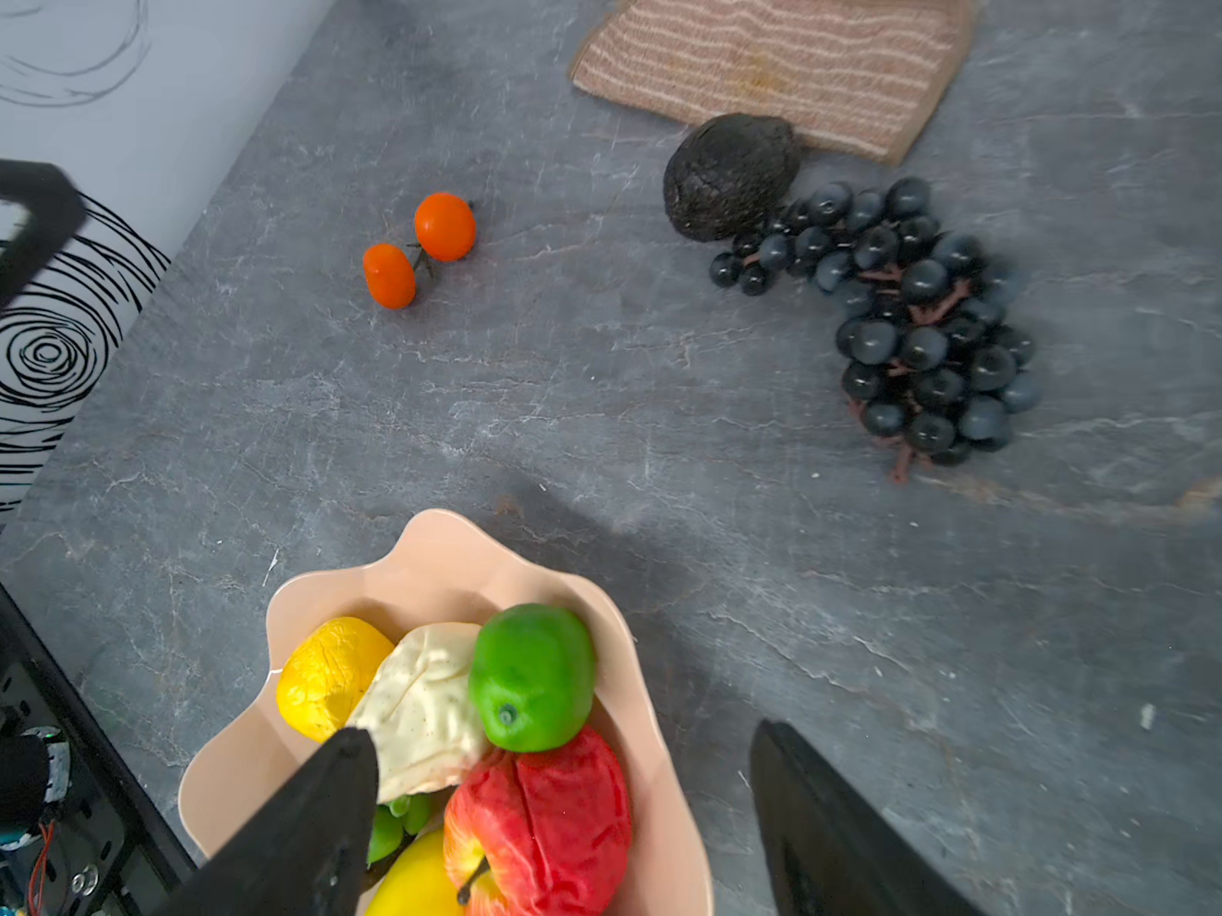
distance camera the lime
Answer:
18.5 centimeters
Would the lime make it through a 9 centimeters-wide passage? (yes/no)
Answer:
yes
